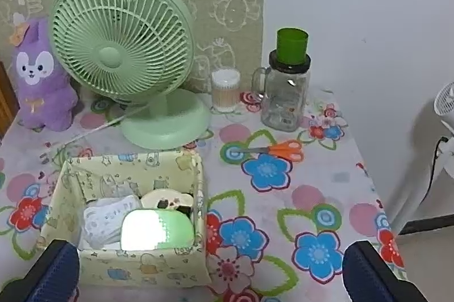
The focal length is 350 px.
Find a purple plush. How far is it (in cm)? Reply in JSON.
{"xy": [42, 78], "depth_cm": 60.3}
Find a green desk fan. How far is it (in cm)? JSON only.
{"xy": [125, 44], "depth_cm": 43.1}
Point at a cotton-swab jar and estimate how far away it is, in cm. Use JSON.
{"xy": [225, 89], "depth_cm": 65.7}
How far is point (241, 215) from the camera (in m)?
0.513
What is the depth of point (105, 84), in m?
0.490
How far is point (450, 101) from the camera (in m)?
0.622
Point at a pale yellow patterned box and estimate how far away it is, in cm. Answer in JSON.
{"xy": [145, 265], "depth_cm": 37.5}
